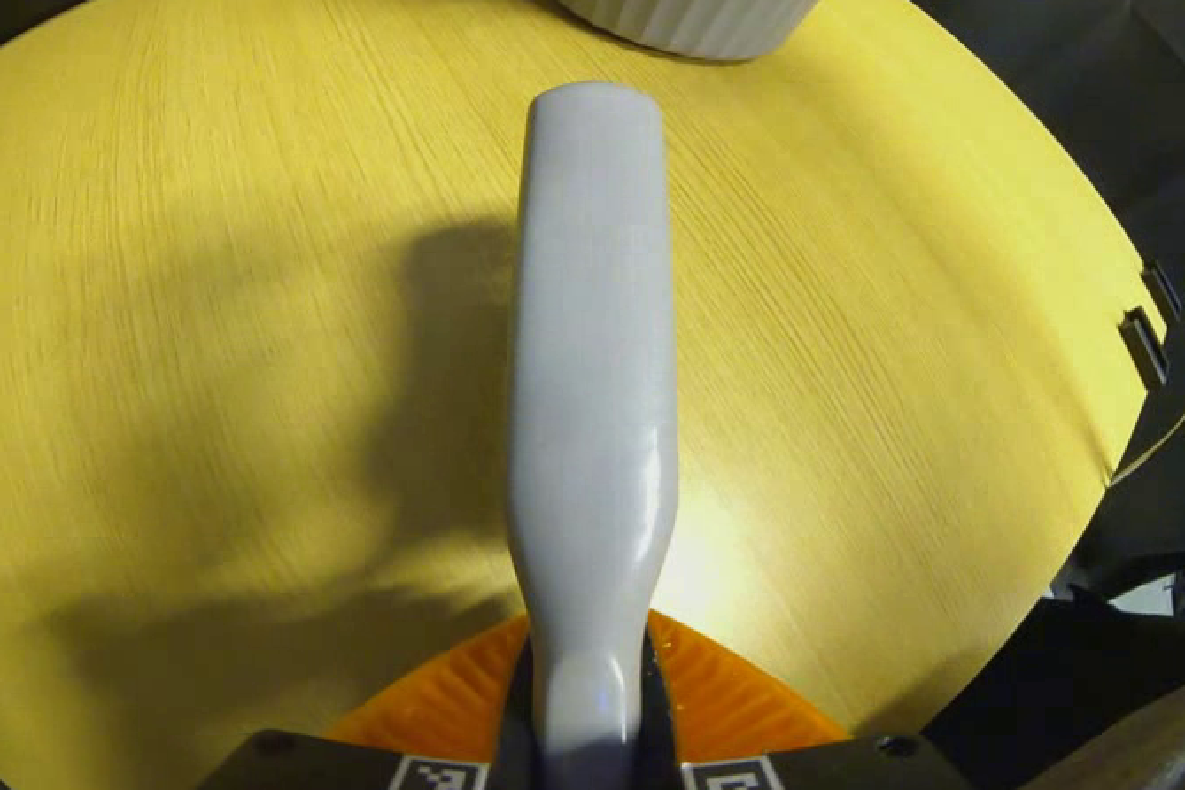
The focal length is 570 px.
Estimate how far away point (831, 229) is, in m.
0.20
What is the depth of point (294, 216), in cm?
16.5
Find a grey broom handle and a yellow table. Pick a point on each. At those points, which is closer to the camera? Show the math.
Grey broom handle: pixel (592, 371), depth ≈ 9.5 cm
Yellow table: pixel (167, 335), depth ≈ 14.6 cm
Compare the depths: 9.5 < 14.6
Answer: grey broom handle
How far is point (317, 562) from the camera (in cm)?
13.8
